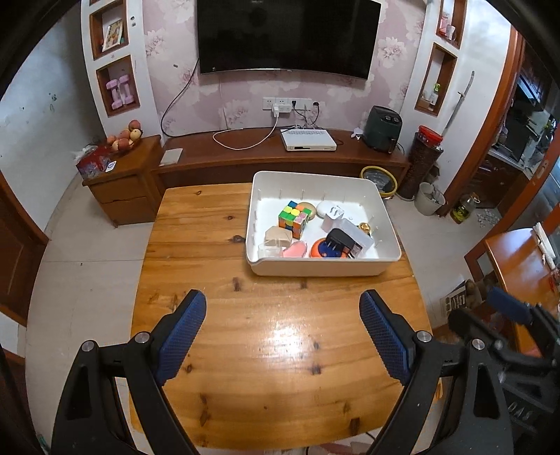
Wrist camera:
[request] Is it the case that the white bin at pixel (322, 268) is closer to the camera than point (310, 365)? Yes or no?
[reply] no
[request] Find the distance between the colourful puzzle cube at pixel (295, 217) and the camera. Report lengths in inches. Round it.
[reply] 18 in
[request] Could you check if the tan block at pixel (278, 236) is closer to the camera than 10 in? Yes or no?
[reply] no
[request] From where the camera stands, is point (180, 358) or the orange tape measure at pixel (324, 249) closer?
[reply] point (180, 358)
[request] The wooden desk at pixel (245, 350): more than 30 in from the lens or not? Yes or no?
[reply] no
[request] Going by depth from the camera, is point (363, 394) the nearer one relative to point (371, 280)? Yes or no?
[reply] yes
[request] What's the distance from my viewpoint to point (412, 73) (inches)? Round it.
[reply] 39 in
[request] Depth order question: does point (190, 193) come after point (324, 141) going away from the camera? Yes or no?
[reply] no
